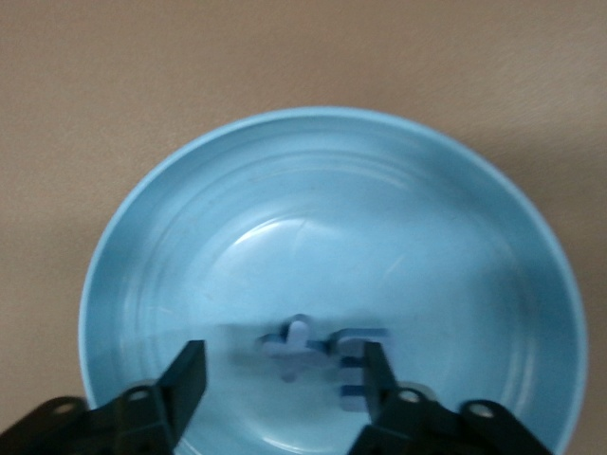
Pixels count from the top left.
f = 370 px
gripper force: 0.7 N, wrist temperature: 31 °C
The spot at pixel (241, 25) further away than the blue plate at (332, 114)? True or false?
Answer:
true
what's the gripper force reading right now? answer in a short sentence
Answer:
the gripper force is 0.7 N.
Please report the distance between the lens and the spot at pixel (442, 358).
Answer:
about 16.4 cm
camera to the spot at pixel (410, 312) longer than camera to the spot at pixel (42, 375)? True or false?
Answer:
false
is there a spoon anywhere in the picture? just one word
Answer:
no
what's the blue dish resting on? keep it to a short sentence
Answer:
the blue dish is on a plain brown surface.
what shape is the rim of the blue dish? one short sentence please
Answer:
the rim of the dish is round.
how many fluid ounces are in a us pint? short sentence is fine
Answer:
there are 16 us fluid ounces in a us pint.
